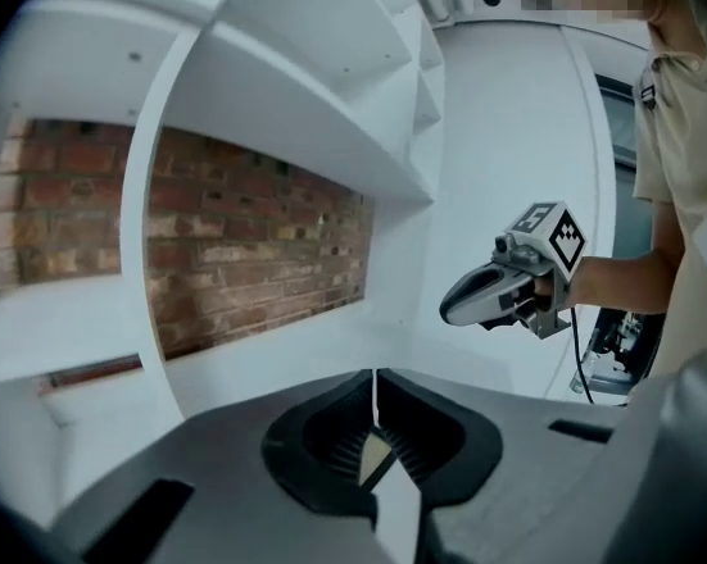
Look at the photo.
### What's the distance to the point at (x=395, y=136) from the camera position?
345 mm

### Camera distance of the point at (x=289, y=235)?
567 mm

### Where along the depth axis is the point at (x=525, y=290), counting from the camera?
175 mm

